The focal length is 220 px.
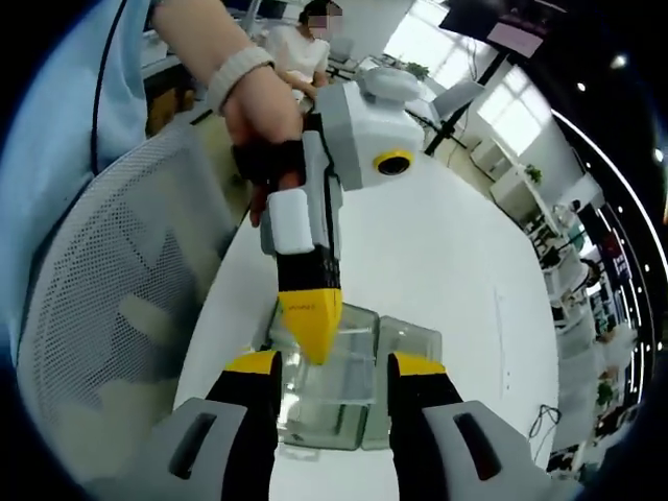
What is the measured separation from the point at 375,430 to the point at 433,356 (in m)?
0.131

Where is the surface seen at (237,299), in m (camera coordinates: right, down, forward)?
(-0.114, 0.051, 0.238)

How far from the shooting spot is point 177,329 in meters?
0.235

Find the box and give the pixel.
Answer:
(350, 419)

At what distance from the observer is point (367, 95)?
0.360ft

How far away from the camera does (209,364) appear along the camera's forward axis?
0.189 m

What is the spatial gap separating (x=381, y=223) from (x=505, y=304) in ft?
1.355

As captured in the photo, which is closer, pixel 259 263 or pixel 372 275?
pixel 259 263

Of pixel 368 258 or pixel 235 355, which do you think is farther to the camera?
pixel 368 258

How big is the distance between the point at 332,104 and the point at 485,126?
5078mm

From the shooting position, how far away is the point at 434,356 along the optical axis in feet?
0.859

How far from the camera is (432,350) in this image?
26.8 cm

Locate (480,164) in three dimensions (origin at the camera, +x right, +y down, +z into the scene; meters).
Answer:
(2.949, -1.838, 3.475)

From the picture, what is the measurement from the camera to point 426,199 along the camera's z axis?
50.3cm

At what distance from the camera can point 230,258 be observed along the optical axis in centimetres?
25.8

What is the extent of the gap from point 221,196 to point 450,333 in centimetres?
40.7

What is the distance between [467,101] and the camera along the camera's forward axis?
1.622 feet

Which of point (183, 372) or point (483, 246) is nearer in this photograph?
point (183, 372)

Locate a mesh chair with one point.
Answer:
(115,343)
